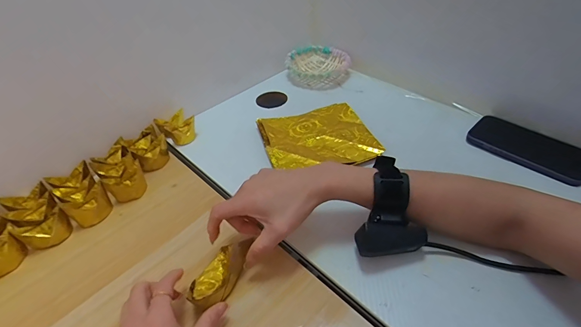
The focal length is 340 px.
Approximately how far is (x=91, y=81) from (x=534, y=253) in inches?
25.21

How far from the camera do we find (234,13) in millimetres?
703

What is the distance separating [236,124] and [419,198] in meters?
0.354

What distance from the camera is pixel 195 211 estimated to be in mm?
458

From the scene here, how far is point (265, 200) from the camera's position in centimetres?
34.7

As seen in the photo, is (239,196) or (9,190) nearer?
(239,196)

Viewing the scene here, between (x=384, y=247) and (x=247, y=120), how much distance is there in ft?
1.133

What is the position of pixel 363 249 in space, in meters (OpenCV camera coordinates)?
(0.077, 0.091, 0.356)

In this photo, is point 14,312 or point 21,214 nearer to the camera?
point 14,312

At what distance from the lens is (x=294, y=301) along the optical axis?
0.359 metres

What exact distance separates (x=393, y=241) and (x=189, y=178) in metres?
0.307

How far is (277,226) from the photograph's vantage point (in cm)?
34.1

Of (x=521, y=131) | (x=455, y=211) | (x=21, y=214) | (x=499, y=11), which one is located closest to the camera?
(x=499, y=11)

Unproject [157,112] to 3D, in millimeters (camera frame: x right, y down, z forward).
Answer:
(-237, -91, 601)

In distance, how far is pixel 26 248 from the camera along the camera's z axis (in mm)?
429

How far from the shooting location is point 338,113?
56.2 cm

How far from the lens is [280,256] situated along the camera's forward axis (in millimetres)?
393

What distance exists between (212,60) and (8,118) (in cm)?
41.6

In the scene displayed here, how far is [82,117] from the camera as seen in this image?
1.824ft

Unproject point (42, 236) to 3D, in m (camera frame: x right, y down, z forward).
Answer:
(-0.310, 0.092, 0.423)

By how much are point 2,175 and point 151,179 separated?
0.744ft

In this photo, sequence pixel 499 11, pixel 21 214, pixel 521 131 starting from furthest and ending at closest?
1. pixel 521 131
2. pixel 21 214
3. pixel 499 11

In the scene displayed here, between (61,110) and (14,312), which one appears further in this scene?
(61,110)
